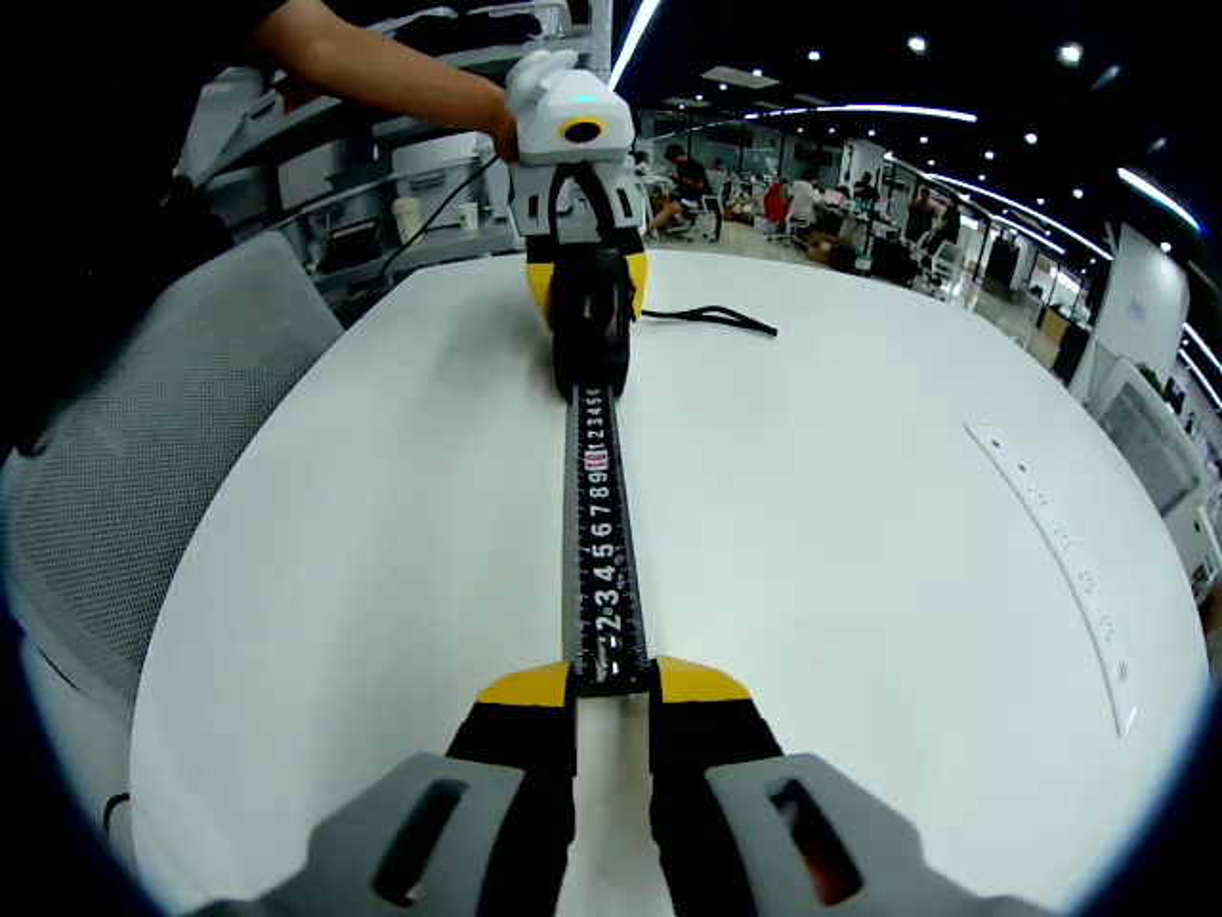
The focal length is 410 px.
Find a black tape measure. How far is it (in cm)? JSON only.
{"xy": [608, 654], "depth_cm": 11.8}
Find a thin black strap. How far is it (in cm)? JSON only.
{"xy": [711, 314], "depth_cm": 35.2}
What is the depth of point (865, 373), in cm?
28.9
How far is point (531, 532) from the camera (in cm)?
16.8
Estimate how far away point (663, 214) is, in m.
3.558
